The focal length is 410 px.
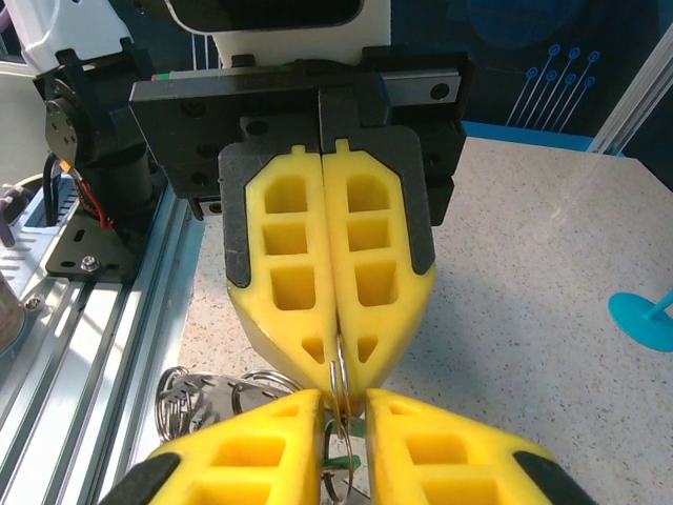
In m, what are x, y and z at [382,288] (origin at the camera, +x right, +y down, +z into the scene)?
(0.011, 0.008, 0.104)

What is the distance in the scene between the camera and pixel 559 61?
0.672m

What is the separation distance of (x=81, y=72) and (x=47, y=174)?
0.454ft

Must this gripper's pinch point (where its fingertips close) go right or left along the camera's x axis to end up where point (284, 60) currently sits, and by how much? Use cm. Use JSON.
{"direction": "left", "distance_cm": 1.8}

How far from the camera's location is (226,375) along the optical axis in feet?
0.986

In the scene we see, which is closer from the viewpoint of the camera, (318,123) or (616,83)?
(318,123)

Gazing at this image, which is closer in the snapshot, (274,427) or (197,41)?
(274,427)

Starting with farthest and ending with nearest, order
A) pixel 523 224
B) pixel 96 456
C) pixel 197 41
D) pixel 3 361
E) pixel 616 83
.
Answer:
1. pixel 616 83
2. pixel 197 41
3. pixel 523 224
4. pixel 3 361
5. pixel 96 456

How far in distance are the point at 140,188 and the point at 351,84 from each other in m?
0.318

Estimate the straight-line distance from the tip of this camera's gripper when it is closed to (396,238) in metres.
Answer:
0.042

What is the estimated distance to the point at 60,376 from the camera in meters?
0.288

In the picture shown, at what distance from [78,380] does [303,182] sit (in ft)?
0.902

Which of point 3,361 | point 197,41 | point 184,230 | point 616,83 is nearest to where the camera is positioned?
point 3,361

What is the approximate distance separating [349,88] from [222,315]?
0.890 ft

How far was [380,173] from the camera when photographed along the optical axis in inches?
4.12

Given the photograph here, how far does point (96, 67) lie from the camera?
0.970 ft

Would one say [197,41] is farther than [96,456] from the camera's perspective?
Yes

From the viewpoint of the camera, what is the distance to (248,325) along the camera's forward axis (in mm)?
100

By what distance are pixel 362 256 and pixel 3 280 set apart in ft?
0.982

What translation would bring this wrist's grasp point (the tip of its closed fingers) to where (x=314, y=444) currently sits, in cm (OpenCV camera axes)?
(-0.6, -0.1, -2.0)

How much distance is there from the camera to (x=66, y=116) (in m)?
0.293

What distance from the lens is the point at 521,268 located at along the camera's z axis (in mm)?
458

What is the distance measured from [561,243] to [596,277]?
0.187ft

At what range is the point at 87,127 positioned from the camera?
0.303m

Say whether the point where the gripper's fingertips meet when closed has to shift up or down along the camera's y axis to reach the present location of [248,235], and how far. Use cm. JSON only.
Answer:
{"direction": "up", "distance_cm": 4.0}

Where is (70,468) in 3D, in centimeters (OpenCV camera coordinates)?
(-16.4, 13.0, 25.0)

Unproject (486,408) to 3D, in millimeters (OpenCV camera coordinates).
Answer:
(119, 122, 328)
